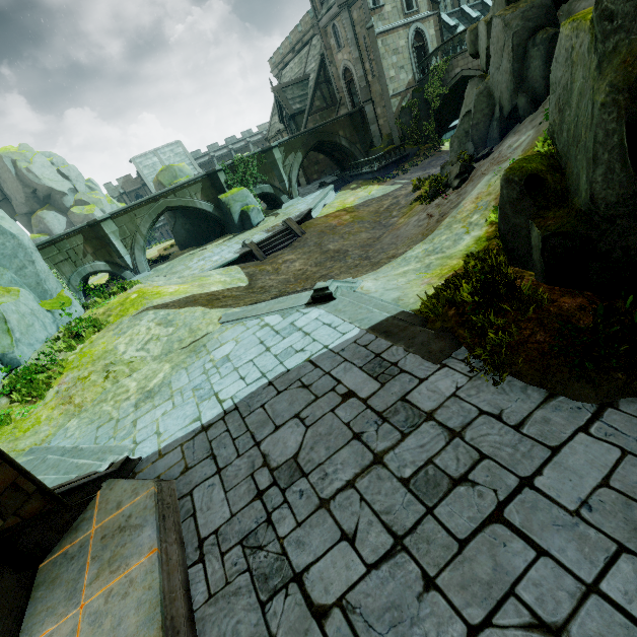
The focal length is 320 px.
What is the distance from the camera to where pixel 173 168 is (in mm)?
27429

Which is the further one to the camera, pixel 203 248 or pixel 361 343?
pixel 203 248

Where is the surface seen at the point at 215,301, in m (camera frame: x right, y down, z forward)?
(-4.16, -0.68, 13.08)

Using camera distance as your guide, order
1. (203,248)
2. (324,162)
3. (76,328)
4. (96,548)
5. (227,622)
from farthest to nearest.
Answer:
(324,162) > (203,248) > (76,328) > (96,548) > (227,622)

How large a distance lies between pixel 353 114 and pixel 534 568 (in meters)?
34.3

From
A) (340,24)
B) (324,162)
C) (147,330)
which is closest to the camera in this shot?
(147,330)

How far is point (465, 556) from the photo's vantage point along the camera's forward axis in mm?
3110

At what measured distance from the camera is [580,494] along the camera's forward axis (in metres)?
3.20

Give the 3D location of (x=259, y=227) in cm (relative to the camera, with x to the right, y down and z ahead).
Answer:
(-453, -693, 2474)

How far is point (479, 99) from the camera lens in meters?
13.9

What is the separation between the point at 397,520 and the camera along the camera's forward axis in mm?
3603

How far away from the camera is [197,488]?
16.6 ft

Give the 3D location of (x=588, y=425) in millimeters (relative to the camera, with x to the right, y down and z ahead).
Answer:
(3079, 1218, 3713)

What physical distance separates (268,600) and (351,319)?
5.40 m

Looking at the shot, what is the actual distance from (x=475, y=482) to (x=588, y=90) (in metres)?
5.48

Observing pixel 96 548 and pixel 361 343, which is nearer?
pixel 96 548

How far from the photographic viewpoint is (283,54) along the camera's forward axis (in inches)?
1702

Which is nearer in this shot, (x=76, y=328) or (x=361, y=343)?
(x=361, y=343)

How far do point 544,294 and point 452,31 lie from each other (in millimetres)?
39241

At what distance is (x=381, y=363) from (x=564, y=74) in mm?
5668

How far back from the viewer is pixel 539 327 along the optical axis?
474 centimetres

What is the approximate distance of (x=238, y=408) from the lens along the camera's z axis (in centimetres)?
643

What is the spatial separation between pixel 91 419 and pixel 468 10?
45911 millimetres
